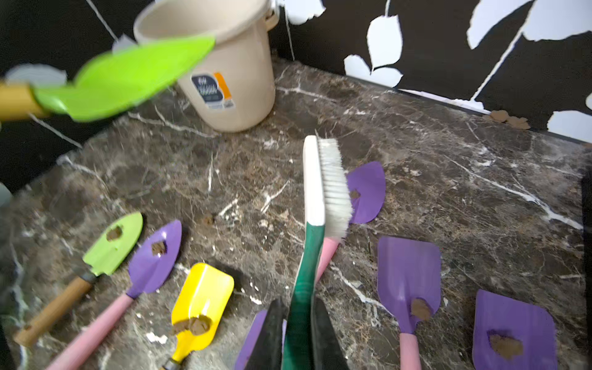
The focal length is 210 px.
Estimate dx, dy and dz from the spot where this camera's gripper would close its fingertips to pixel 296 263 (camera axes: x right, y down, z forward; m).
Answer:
(0.005, 0.046, 0.195)

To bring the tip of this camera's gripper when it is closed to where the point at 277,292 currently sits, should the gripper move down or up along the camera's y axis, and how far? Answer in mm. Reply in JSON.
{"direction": "down", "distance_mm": 76}

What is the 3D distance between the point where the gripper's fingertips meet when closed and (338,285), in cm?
19.6

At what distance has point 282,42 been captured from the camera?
56.8 centimetres

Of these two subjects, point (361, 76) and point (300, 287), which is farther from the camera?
point (361, 76)

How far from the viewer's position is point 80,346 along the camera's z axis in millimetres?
249

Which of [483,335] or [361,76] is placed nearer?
[483,335]

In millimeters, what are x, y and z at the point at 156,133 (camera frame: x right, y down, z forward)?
(-311, -121, 472)

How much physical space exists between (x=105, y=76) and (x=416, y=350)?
35.1cm

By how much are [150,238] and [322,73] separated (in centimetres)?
48.1

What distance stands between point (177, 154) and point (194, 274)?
25.6 cm

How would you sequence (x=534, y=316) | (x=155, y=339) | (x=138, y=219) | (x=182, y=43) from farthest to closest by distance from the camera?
(x=138, y=219) → (x=155, y=339) → (x=534, y=316) → (x=182, y=43)

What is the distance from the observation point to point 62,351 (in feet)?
0.896

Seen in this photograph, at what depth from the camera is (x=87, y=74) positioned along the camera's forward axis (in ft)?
0.472

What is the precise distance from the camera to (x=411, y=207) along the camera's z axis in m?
0.311

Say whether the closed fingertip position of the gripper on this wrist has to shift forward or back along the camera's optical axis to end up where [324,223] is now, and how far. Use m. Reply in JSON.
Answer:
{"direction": "forward", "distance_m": 0.022}

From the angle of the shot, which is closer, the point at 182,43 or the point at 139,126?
the point at 182,43

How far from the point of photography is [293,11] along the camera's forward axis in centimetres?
49.1

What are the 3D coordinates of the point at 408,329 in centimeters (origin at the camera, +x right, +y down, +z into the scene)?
(12.8, 14.3, 22.8)

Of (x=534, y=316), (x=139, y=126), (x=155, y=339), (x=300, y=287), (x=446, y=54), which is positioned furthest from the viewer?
(x=139, y=126)

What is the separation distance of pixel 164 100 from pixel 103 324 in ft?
1.546

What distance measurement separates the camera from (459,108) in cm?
41.7

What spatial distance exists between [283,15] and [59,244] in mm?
639

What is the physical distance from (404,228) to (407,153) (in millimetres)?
134

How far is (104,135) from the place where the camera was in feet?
1.614

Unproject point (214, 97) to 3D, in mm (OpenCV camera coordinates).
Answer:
(-131, -144, 345)

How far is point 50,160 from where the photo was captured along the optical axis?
1.613 ft
